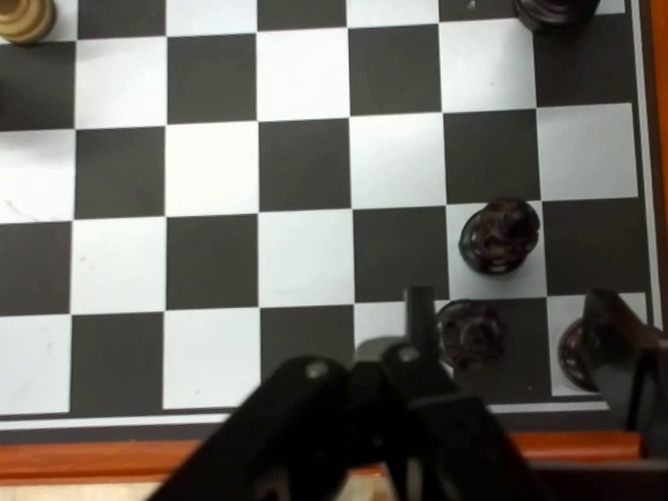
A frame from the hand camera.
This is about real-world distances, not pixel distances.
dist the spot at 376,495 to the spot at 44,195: 19.2 cm.
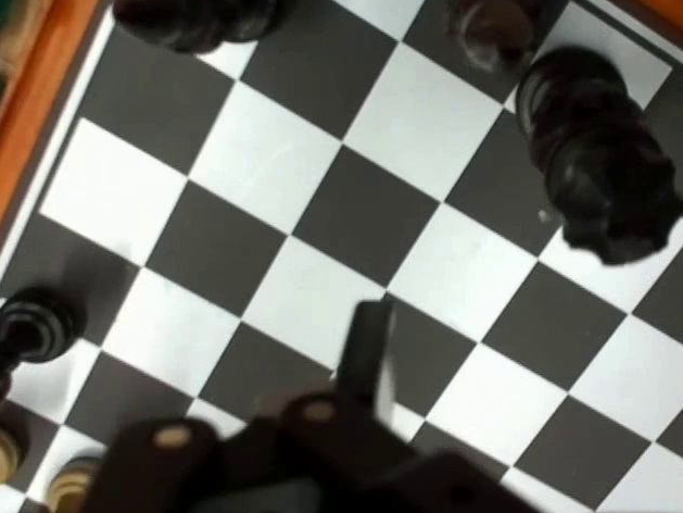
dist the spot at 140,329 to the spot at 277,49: 11.9 cm.
